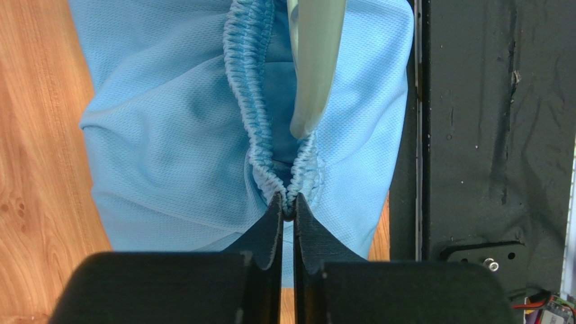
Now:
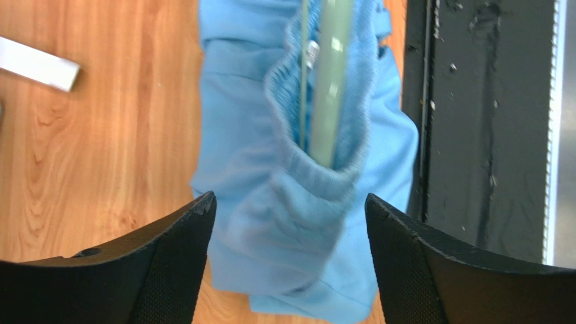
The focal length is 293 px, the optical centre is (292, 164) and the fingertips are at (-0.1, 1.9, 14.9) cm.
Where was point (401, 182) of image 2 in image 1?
[392, 94]
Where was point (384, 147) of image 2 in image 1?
[365, 46]
